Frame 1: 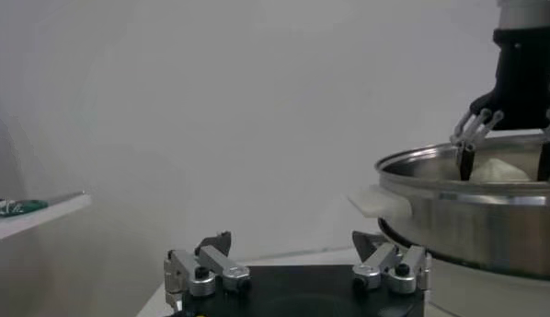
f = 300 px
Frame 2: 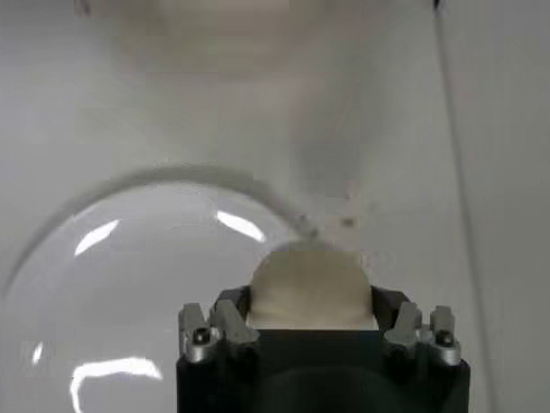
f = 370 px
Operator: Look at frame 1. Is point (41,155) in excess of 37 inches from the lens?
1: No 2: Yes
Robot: 1
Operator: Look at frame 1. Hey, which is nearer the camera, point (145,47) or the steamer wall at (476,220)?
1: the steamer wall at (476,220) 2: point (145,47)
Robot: 1
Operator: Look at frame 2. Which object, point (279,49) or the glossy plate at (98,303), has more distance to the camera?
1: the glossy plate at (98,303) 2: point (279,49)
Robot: 2
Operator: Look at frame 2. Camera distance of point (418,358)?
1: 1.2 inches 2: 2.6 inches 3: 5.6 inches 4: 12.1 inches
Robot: 3
